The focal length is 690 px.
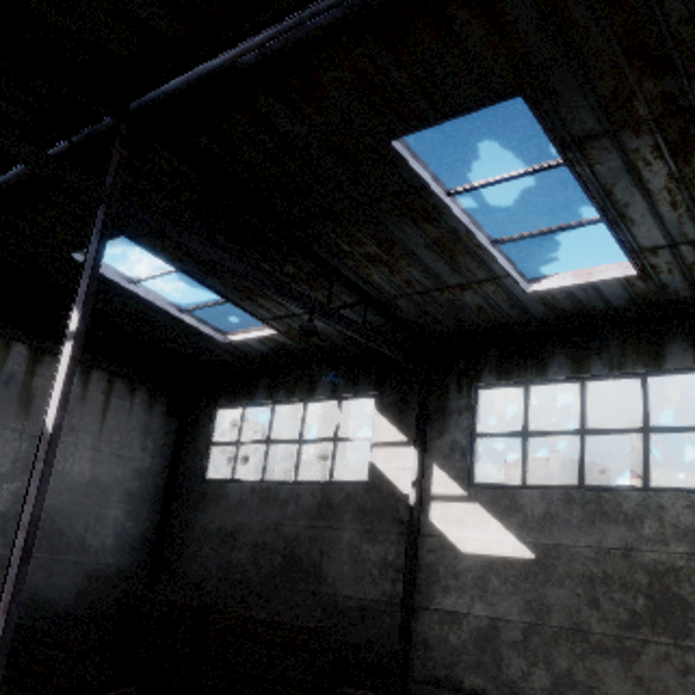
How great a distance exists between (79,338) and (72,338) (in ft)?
0.32

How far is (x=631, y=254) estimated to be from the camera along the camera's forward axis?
10.7m

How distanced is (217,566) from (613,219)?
487 inches

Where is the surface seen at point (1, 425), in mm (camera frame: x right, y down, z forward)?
(-7866, 1786, 15749)

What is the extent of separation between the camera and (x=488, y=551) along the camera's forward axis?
12865 millimetres

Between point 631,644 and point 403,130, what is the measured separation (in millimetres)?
8590

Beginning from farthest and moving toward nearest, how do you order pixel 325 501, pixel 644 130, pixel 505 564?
1. pixel 325 501
2. pixel 505 564
3. pixel 644 130

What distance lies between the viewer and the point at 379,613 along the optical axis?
13877 mm

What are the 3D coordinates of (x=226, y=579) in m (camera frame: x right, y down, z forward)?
(-2.94, 5.63, 16.79)

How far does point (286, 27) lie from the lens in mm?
7667

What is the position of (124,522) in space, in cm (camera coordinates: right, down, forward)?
(-576, 455, 1792)

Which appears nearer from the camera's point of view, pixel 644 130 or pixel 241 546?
pixel 644 130

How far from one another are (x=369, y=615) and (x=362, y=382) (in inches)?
199

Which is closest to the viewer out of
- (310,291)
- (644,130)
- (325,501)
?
(644,130)

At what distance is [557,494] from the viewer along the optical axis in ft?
40.6

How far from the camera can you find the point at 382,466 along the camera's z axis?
1495 centimetres

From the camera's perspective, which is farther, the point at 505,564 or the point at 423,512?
the point at 423,512

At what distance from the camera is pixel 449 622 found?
12.9 m

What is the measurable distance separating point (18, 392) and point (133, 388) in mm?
3090

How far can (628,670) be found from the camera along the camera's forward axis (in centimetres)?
1082

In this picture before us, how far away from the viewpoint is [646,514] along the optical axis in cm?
1137

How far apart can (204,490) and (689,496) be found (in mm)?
11801
